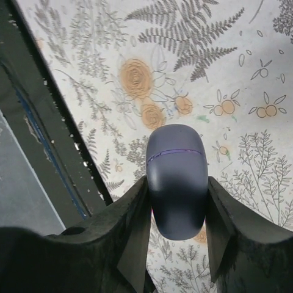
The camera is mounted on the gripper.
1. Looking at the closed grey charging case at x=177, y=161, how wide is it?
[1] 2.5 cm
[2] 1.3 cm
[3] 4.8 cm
1
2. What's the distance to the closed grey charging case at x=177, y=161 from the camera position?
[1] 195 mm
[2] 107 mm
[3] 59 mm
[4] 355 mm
2
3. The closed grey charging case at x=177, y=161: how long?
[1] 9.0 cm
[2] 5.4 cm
2
